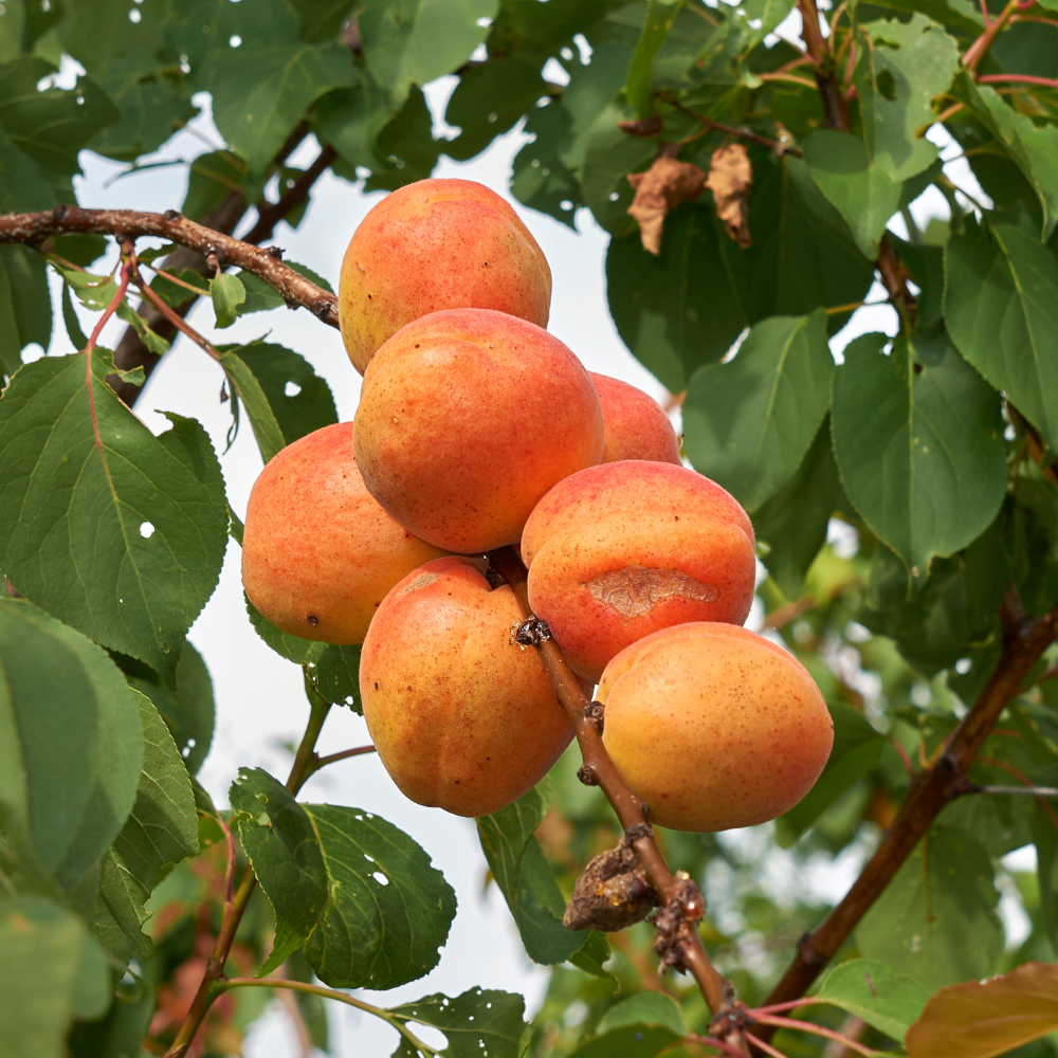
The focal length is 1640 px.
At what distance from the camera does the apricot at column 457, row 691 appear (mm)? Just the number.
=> 323
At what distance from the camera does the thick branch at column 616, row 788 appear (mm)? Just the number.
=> 291
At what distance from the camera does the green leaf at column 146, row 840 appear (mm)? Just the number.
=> 358
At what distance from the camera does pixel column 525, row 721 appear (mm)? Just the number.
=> 327
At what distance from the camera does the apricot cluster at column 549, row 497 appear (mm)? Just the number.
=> 325
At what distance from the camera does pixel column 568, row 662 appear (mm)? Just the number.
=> 321
